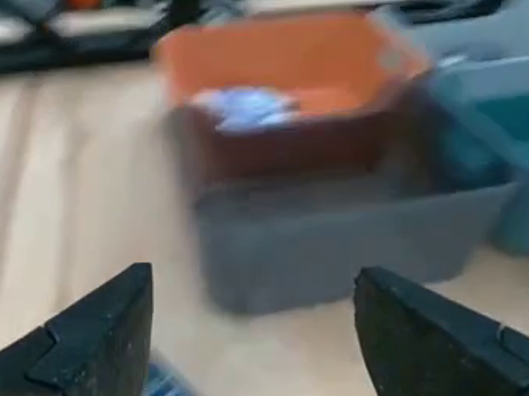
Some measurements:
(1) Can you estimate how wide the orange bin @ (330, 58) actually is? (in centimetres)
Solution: Around 17.3 cm
